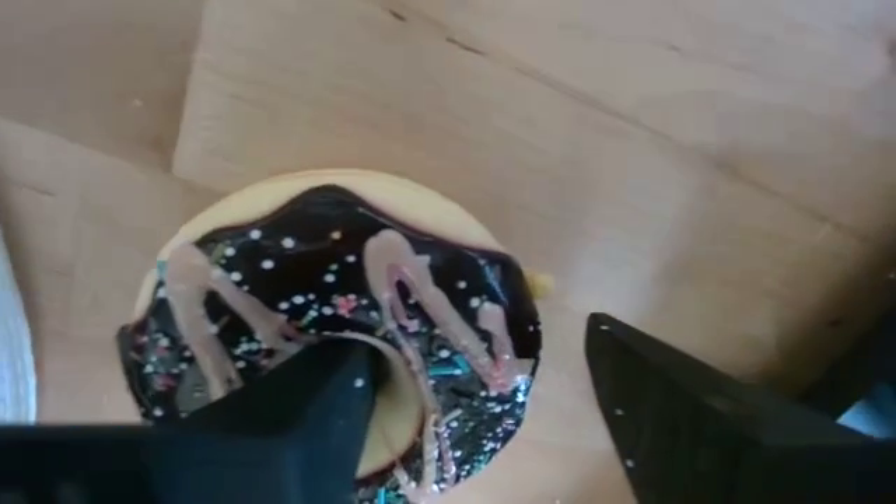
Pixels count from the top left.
measured fingertip distance to the brown donut @ <329, 329> (inches):
1.7
